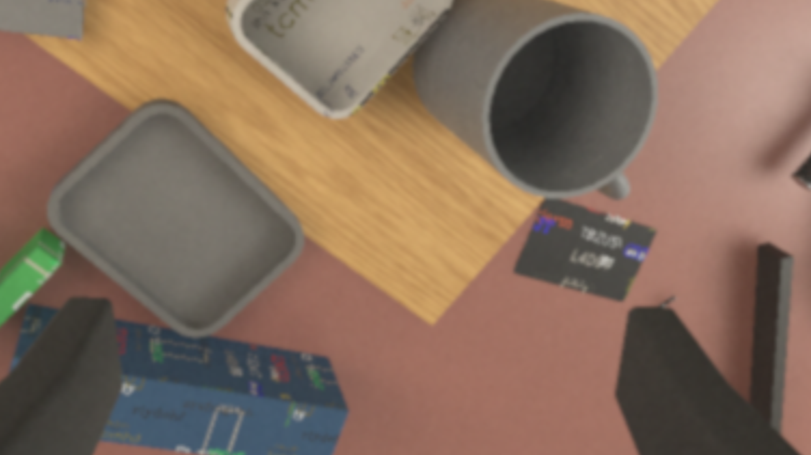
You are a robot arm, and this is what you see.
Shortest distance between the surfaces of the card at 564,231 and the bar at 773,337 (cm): 8.0 cm
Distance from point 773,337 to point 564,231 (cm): 17.4 cm
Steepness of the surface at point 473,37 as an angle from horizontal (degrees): 90°
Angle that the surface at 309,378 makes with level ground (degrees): 90°
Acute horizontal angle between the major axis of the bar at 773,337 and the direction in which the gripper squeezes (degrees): 83°
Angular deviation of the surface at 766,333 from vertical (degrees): 2°
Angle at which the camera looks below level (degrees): 61°
